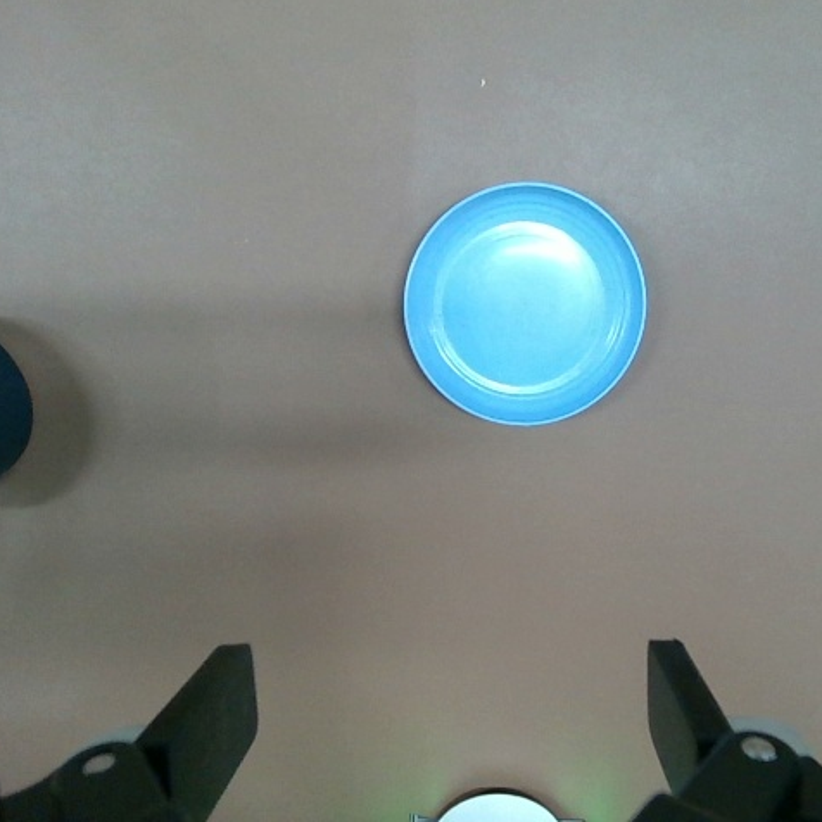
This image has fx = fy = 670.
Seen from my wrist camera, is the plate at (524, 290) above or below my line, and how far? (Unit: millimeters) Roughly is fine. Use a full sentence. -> Looking through the wrist camera, the vertical separation between the gripper's forward line and the plate at (524, 290) is 113 millimetres up.
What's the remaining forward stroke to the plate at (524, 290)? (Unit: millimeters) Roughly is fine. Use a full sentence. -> The along-axis distance from the fingertips to the plate at (524, 290) works out to 411 millimetres.
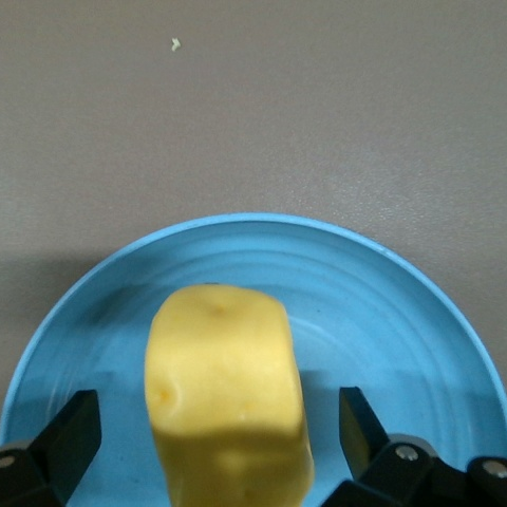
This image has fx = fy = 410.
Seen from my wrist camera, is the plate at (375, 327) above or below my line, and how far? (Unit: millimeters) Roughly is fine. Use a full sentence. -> Looking through the wrist camera, the vertical separation between the gripper's forward line and the plate is 29 millimetres up.
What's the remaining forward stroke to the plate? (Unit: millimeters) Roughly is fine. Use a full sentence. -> The along-axis distance from the fingertips to the plate works out to 7 millimetres.
